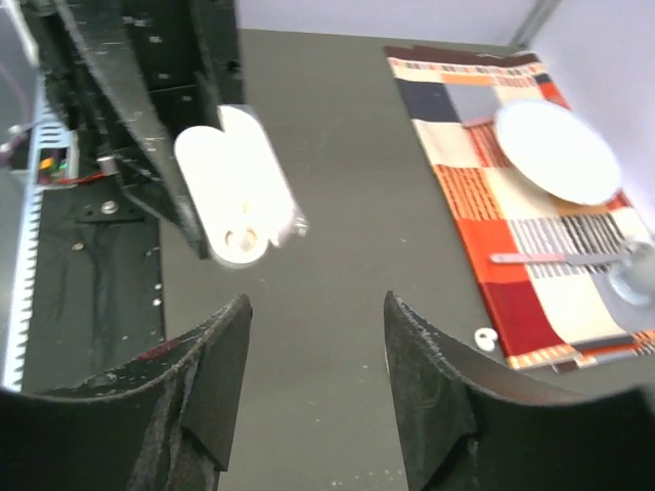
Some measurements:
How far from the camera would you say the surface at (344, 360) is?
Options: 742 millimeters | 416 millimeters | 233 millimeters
416 millimeters
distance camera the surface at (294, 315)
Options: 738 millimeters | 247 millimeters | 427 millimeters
427 millimeters
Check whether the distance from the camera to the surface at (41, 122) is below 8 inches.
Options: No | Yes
No
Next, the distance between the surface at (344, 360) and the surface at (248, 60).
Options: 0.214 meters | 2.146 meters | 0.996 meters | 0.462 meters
0.462 meters
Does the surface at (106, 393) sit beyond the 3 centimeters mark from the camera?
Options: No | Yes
Yes
